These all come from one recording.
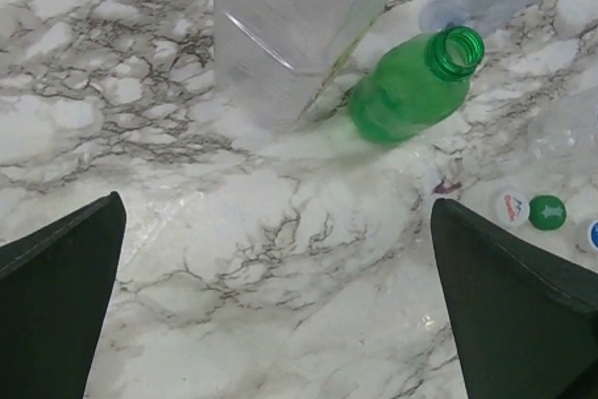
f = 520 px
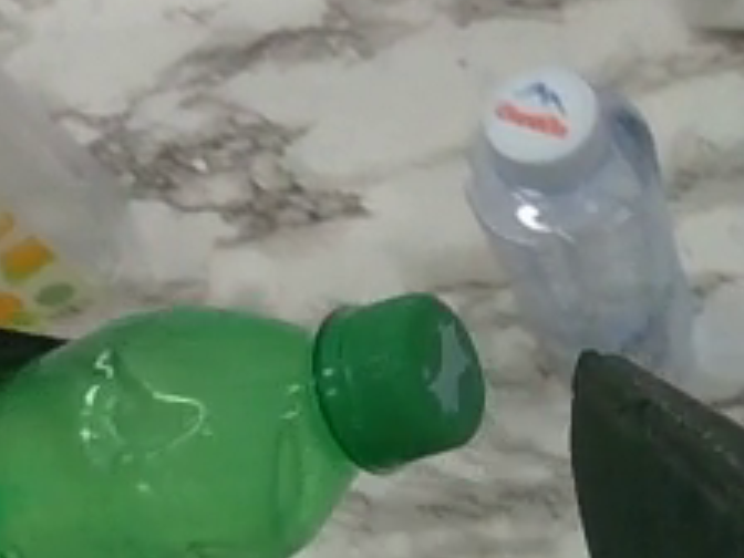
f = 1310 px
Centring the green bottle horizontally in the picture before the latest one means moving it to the left.
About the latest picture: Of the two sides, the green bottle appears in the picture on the left.
